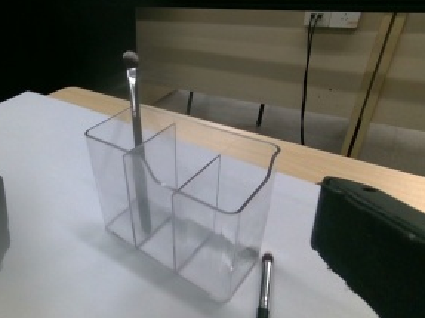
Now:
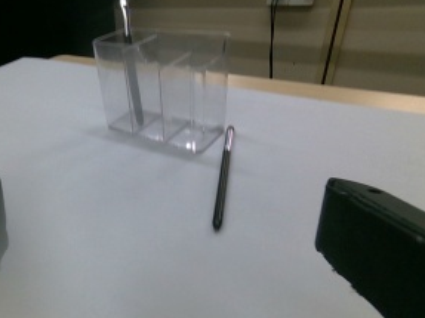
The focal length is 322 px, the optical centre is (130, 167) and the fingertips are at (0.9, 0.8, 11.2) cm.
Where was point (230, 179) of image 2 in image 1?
out of view
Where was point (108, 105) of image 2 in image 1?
[104, 193]
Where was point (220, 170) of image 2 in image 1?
out of view
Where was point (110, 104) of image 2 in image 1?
[106, 190]
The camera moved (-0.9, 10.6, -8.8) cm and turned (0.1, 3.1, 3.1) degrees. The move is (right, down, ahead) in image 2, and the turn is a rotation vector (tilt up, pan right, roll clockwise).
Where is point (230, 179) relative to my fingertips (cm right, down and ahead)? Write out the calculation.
Same point in image 1: out of view, so can't triangulate
Depth ~ 28.0 cm
Right of the camera = (x - centre x) * depth / focal length = (230 - 130) * 28.0 / 322 = 8.7 cm
Down from the camera = (y - centre y) * depth / focal length = (179 - 167) * 28.0 / 322 = 1.0 cm
Offset = (right, down, depth) - fingertips = (8.7, 1.0, 28.0) - (0.9, 0.8, 11.2) = (7.8, 0.2, 16.8) cm
Between the fingers? no
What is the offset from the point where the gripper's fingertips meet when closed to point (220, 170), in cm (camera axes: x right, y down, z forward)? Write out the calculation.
Same point in image 1: out of view, so can't triangulate
Depth ~ 28.5 cm
Right of the camera = (x - centre x) * depth / focal length = (220 - 130) * 28.5 / 322 = 8.0 cm
Down from the camera = (y - centre y) * depth / focal length = (170 - 167) * 28.5 / 322 = 0.3 cm
Offset = (right, down, depth) - fingertips = (8.0, 0.3, 28.5) - (0.9, 0.8, 11.2) = (7.1, -0.5, 17.3) cm
Between the fingers? no
